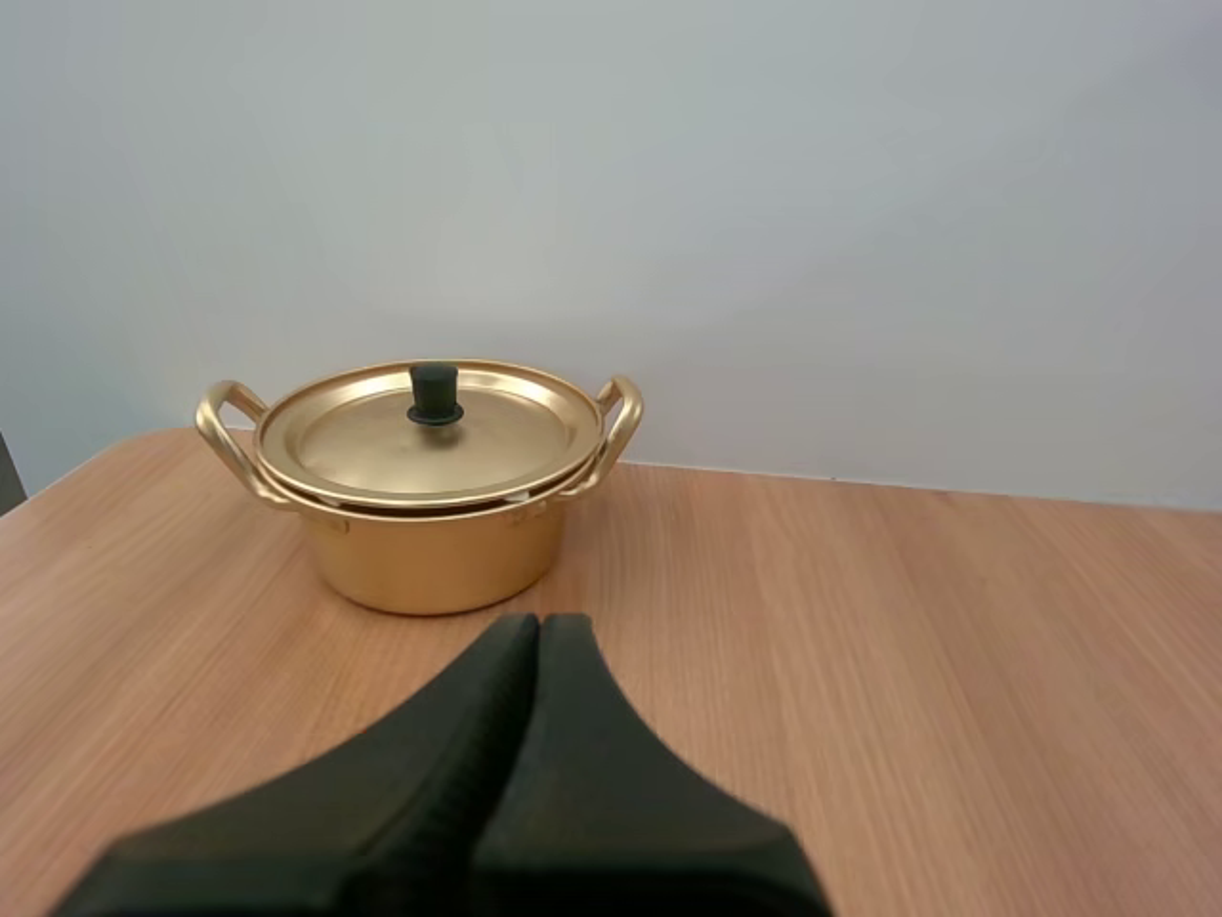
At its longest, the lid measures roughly 0.161m.
